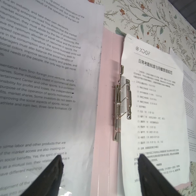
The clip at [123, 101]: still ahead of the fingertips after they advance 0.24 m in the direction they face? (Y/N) N
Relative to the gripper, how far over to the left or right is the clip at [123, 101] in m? Right: 0.044 m
